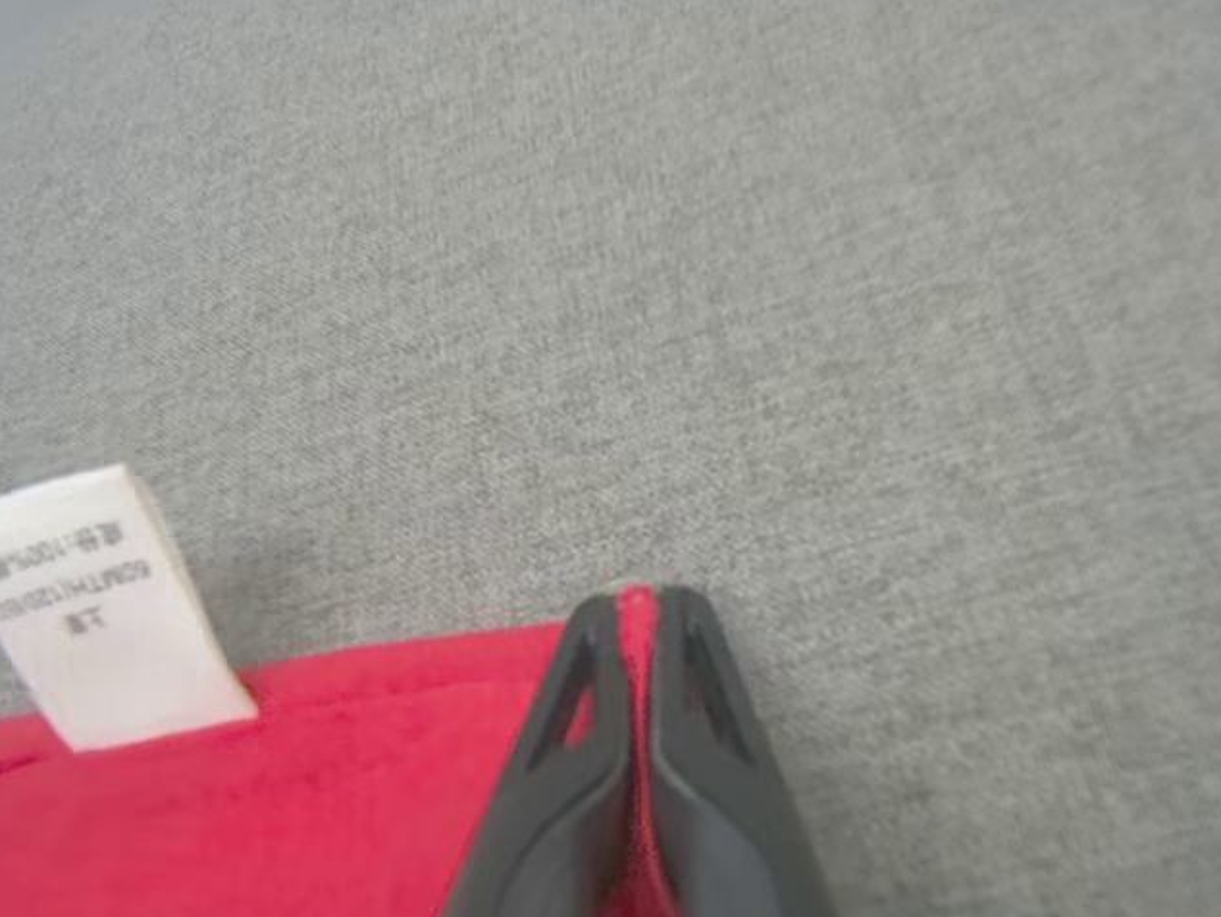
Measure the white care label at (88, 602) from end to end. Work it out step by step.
True size ~ 3.2 cm
Edge pixels: (31, 485), (155, 737)
Size in the image = sqrt((155 - 31)**2 + (737 - 485)**2) = 281 px
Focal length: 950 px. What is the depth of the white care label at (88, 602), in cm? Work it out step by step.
Depth = focal length * true size / size in the image = 950 * 3.2 / 281 = 10.8 cm
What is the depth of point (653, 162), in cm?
12.8
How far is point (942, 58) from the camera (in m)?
0.12
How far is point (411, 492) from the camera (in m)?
0.12
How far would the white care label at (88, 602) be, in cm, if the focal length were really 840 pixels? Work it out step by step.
Depth = focal length * true size / size in the image = 840 * 3.2 / 281 = 9.6 cm
